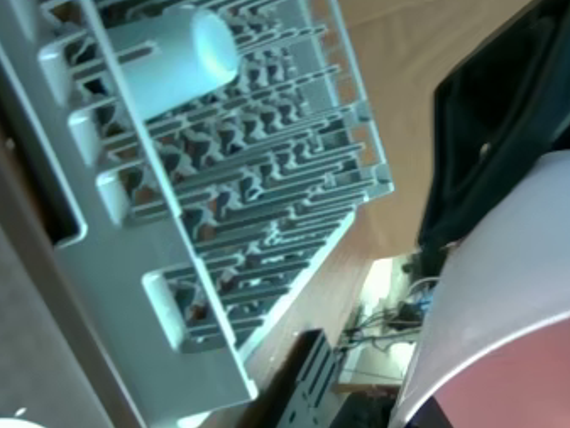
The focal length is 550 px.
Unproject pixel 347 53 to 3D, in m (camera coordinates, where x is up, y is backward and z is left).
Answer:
(0.221, -0.758, -0.088)

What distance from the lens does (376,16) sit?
848mm

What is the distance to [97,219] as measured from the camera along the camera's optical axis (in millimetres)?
380

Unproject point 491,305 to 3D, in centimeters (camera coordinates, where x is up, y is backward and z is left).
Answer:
(-1.3, -7.2, -2.8)

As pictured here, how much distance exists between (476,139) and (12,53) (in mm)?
308

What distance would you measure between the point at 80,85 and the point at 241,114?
0.908 ft

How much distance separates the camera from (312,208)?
69.7 centimetres

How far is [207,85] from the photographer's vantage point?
1.416 feet

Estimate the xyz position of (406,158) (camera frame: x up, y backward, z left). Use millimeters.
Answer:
(95, -918, -208)

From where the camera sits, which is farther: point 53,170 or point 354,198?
point 354,198

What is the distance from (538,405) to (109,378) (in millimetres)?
343

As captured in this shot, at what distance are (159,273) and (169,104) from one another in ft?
0.441

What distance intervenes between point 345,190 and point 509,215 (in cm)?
64.7

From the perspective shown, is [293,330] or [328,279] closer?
[293,330]

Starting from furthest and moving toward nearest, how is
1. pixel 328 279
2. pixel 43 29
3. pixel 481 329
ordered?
1. pixel 328 279
2. pixel 43 29
3. pixel 481 329

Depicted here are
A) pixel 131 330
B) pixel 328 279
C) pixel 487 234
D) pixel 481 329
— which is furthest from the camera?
pixel 328 279

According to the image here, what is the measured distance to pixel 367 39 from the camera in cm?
86.6

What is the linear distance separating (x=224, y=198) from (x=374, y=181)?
293 mm

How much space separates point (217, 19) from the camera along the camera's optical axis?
1.423 ft

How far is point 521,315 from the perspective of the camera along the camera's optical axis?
0.064m

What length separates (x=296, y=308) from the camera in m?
0.678

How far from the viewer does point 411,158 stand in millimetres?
915

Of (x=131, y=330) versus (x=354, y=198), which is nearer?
(x=131, y=330)
